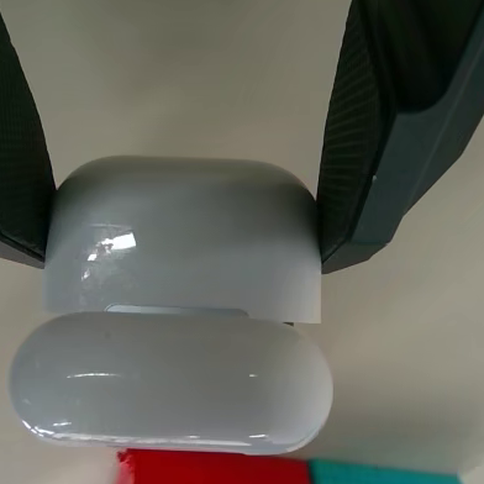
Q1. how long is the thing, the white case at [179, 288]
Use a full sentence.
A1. Based on the photo, the length of the white case at [179, 288] is estimated at 5 cm.

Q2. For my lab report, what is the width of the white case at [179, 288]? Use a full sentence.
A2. The estimated width of the white case at [179, 288] is 3 cm.

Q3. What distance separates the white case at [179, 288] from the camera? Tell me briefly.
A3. The white case at [179, 288] sits 8 cm from the camera.

